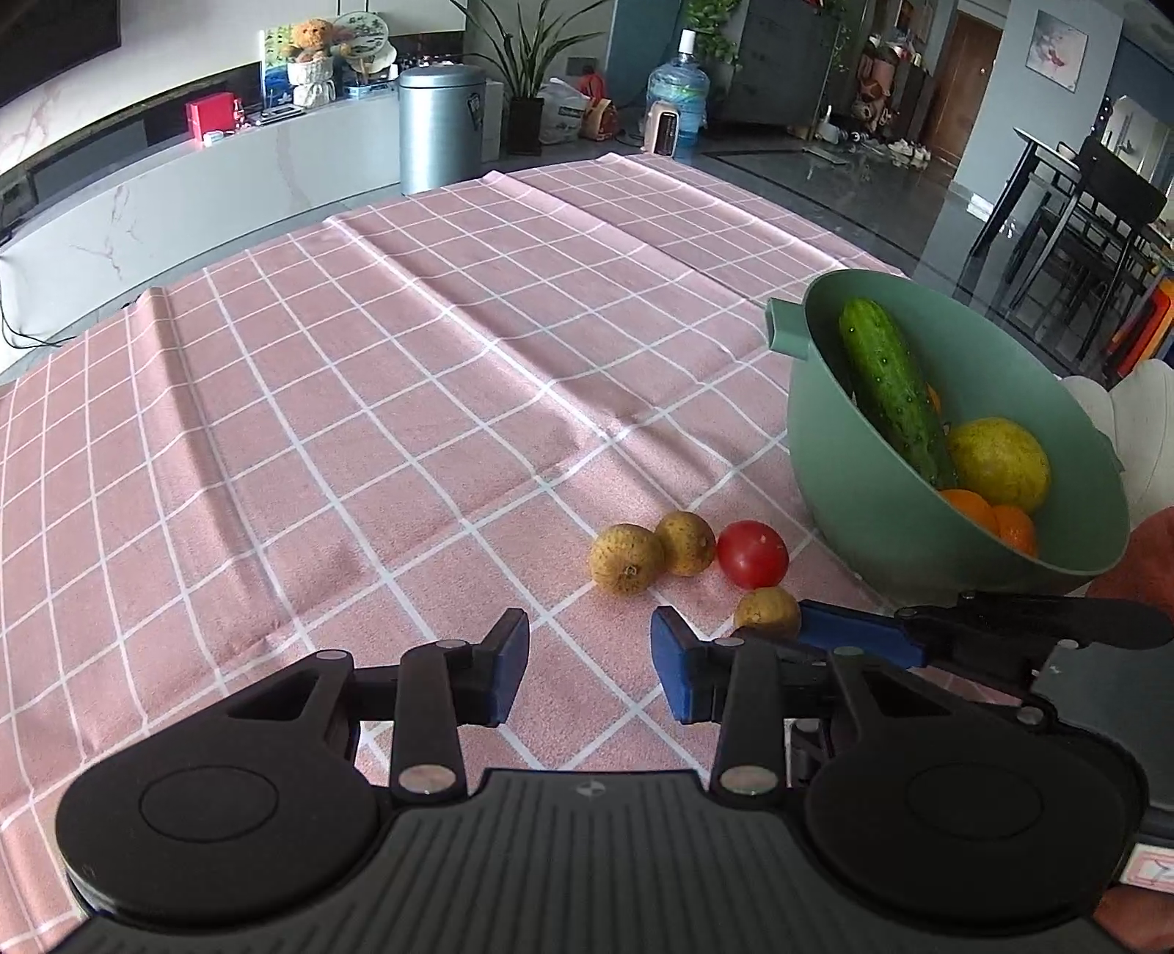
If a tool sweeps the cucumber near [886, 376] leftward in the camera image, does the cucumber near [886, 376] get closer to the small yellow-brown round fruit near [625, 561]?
yes

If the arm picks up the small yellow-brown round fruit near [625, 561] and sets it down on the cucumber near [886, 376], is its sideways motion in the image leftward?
no

